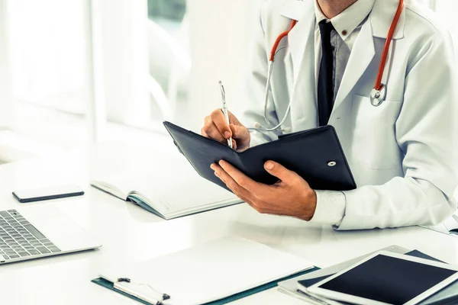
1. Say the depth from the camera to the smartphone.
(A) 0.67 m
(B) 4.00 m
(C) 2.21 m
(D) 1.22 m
(C) 2.21 m
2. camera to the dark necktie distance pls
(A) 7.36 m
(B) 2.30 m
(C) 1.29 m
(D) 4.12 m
(B) 2.30 m
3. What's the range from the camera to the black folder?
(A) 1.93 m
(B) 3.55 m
(A) 1.93 m
